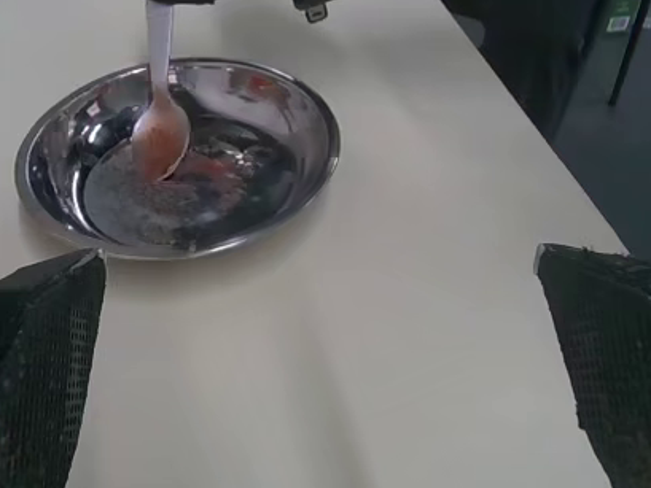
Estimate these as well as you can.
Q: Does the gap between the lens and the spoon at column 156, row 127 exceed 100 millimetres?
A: Yes.
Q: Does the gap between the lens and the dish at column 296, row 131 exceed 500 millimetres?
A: No.
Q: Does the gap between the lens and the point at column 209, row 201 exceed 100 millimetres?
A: Yes.
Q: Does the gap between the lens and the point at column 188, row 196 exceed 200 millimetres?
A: Yes.
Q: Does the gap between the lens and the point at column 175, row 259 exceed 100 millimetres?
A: Yes.
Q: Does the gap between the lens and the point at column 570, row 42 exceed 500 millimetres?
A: Yes.
